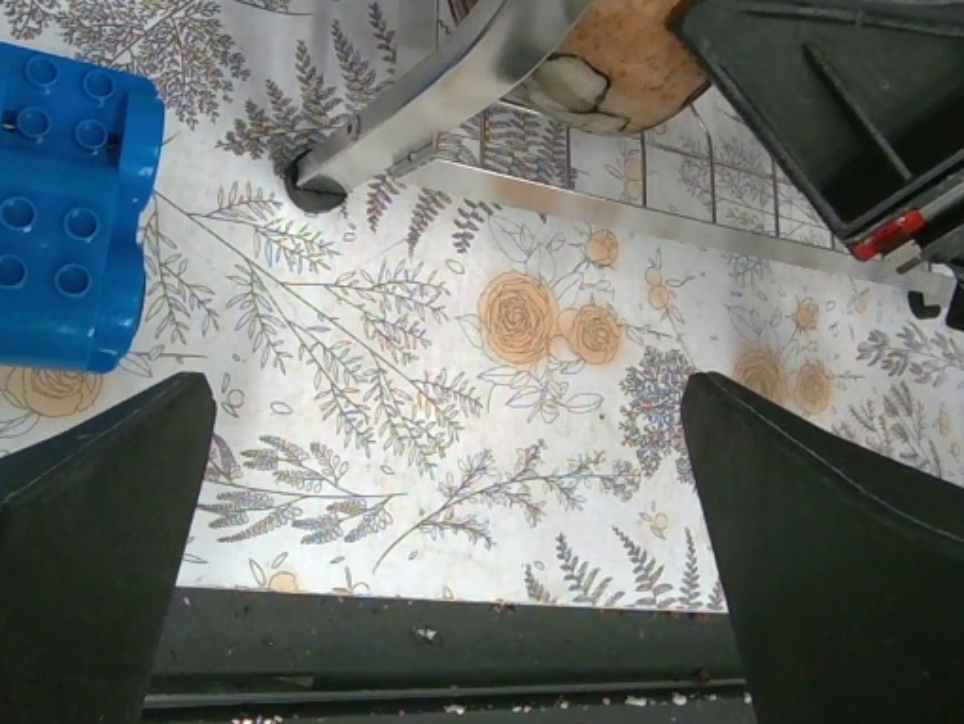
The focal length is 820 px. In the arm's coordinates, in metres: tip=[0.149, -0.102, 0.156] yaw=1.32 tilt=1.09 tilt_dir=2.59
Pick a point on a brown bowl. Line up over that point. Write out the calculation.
Brown bowl: pixel (617, 80)
Going straight down, the gripper lands at: (239, 385)
Offset right in the picture: about 0.073 m
Offset up in the picture: about 0.085 m
Picture right, in the arm's axes = (cos(yaw), sin(yaw)) = (cos(1.32), sin(1.32)) = (0.248, 0.969)
Picture up, in the arm's axes = (-sin(yaw), cos(yaw)) = (-0.969, 0.248)
Move = offset right * picture right + offset up * picture up = 0.073 * (0.248, 0.969) + 0.085 * (-0.969, 0.248) = (-0.064, 0.092) m
New position = tip + move = (0.149, -0.102) + (-0.064, 0.092) = (0.085, -0.010) m
Distance to move = sqrt((-0.064)^2 + 0.092^2) = 0.112 m
Lined up to begin with (within 0.02 m)? 0.112 >= 0.02, so no
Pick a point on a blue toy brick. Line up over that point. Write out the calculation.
Blue toy brick: pixel (33, 265)
Going straight down, the gripper lands at: (239, 385)
Offset right in the picture: about -0.067 m
Offset up in the picture: about 0.031 m
Picture right, in the arm's axes = (cos(yaw), sin(yaw)) = (cos(1.32), sin(1.32)) = (0.248, 0.969)
Picture up, in the arm's axes = (-sin(yaw), cos(yaw)) = (-0.969, 0.248)
Move = offset right * picture right + offset up * picture up = -0.067 * (0.248, 0.969) + 0.031 * (-0.969, 0.248) = (-0.047, -0.057) m
New position = tip + move = (0.149, -0.102) + (-0.047, -0.057) = (0.102, -0.159) m
Distance to move = sqrt((-0.047)^2 + (-0.057)^2) = 0.074 m
Lined up to begin with (within 0.02 m)? 0.074 >= 0.02, so no
